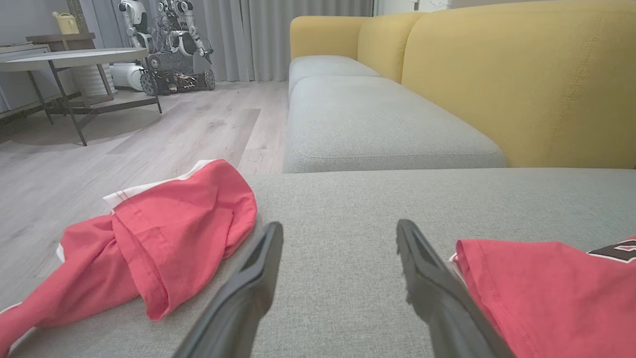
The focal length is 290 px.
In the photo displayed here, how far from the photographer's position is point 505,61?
2.585 feet

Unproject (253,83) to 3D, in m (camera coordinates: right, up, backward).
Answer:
(-0.745, 1.118, -3.590)

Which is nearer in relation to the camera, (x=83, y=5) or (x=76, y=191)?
(x=76, y=191)

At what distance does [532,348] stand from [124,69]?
3747mm

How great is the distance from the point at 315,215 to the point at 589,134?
0.688 meters

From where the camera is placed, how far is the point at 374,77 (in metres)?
1.530

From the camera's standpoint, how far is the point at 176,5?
3.018 metres

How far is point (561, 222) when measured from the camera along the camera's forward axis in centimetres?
34.2

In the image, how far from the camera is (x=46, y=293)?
0.234m

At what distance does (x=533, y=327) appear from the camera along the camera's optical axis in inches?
7.14

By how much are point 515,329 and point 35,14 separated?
11.961ft

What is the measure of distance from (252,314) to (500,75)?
3.166 feet

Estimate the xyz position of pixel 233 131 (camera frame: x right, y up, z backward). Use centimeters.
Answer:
(-53.7, 29.7, -193.1)

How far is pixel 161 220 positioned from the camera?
10.92 inches

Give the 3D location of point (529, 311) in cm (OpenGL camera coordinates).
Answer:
(15.7, -9.7, -19.4)

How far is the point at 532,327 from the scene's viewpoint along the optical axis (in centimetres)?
18.2

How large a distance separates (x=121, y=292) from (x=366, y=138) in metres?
0.591

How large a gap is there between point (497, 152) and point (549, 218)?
0.430 metres

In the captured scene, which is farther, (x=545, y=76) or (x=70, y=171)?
(x=70, y=171)

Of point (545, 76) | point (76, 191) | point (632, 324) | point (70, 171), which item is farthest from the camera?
point (70, 171)

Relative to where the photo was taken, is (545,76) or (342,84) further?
(342,84)

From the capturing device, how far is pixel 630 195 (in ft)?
1.329

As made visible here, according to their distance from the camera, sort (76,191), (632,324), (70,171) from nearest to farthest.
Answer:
(632,324)
(76,191)
(70,171)
